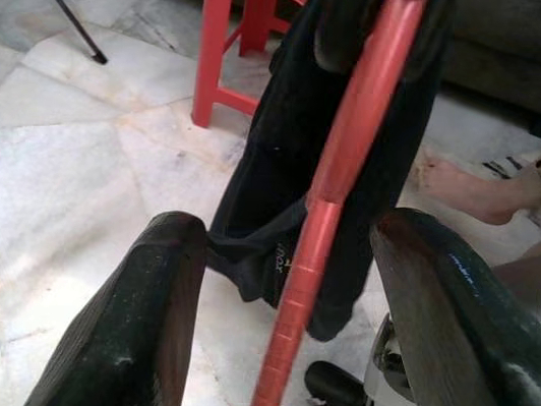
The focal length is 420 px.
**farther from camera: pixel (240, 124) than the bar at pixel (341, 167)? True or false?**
true

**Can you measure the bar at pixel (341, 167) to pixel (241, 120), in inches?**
Around 36.3 inches, point to point.

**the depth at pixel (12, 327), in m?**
It's 0.703 metres away.

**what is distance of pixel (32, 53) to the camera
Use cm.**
Depth: 105.3 centimetres.

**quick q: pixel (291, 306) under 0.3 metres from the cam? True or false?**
true

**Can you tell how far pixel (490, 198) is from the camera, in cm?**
Looks like 77.5 centimetres.

